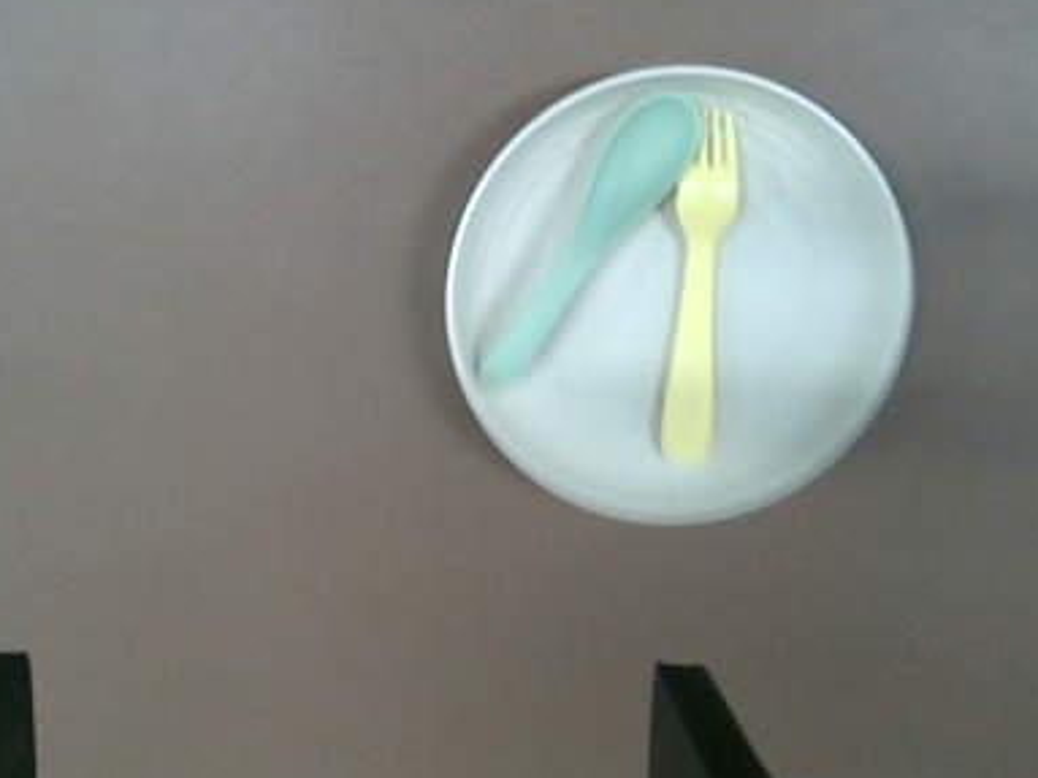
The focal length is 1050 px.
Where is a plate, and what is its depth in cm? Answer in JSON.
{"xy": [808, 353], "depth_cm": 45.9}
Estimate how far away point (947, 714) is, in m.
0.483
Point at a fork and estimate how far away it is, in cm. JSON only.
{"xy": [697, 326], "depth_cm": 45.9}
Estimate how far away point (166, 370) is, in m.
0.481
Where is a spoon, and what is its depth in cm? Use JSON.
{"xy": [589, 237], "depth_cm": 44.6}
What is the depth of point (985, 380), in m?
0.461
